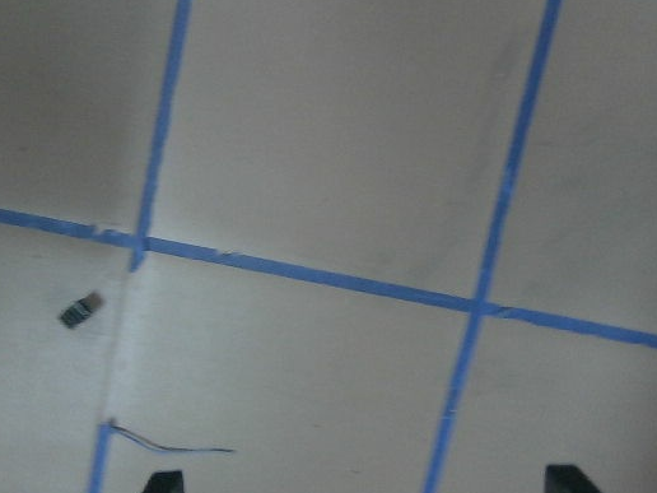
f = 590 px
Check: the surface at (600, 22) nearer than 20 cm to camera?
A) Yes
B) No
B

Need depth of the surface at (590, 222) from the camera.
A) 19 cm
B) 4 cm
C) 9 cm
D) 42 cm
D

Could you estimate how far the surface at (246, 320) is from the camera?
A) 12 cm
B) 43 cm
C) 79 cm
D) 23 cm
B

Checking: how far is the surface at (600, 22) from the surface at (432, 405)?
A) 59 cm
B) 29 cm
B

What's the distance to the surface at (43, 326) from the camera position?
A) 25 cm
B) 15 cm
C) 42 cm
D) 9 cm
C

the depth at the surface at (82, 343)?
A) 11 cm
B) 22 cm
C) 43 cm
D) 6 cm
C

How far is the surface at (107, 212) from the surface at (246, 320)?
A) 12 cm
B) 6 cm
A

